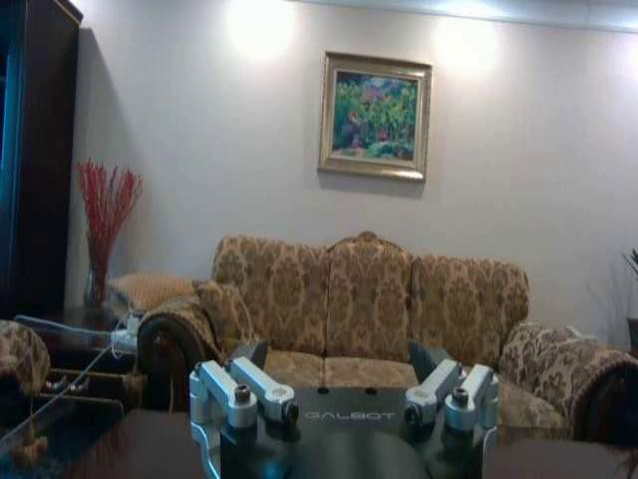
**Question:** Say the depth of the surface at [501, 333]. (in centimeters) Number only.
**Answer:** 195.5

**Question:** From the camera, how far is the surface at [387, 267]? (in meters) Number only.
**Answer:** 2.050

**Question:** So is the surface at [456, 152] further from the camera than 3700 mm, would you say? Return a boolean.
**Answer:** false

